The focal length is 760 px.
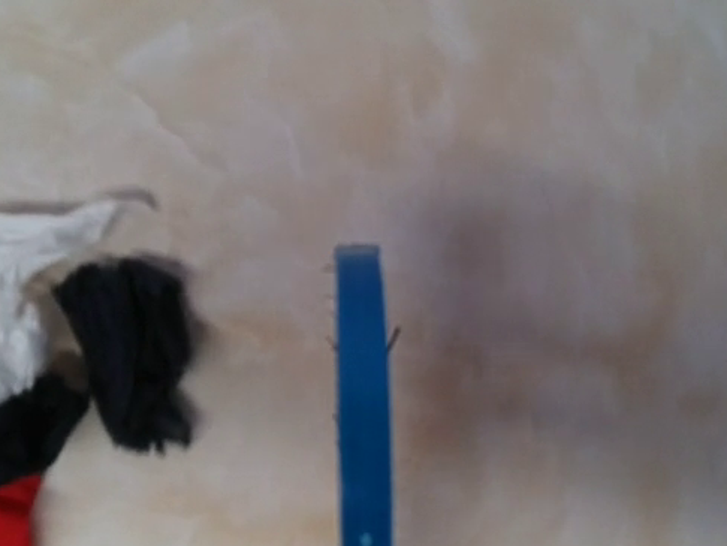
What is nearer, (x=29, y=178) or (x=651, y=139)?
(x=29, y=178)

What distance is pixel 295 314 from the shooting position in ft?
0.700

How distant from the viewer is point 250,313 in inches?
8.31

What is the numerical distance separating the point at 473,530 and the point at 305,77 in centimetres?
14.2

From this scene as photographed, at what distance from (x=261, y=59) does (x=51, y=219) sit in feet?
0.248

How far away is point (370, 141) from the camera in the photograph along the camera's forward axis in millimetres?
221

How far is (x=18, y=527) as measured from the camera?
188mm

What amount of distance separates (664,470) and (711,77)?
0.431ft

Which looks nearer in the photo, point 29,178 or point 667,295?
point 29,178

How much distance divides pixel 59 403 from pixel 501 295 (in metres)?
0.128

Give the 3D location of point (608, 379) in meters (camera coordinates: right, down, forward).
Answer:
(0.075, 0.032, 0.227)

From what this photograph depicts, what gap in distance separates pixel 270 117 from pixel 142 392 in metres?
0.085

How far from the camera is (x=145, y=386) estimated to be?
197 mm

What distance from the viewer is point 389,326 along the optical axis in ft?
0.713

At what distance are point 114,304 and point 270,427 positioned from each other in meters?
0.055

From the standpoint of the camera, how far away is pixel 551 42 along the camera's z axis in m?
0.233

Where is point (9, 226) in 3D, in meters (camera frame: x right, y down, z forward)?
(-0.099, -0.013, 0.202)

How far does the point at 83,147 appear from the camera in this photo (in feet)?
0.681

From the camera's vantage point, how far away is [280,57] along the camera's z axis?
0.717 feet

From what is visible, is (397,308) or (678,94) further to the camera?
(678,94)

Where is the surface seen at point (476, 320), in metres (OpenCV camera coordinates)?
(0.033, 0.014, 0.222)
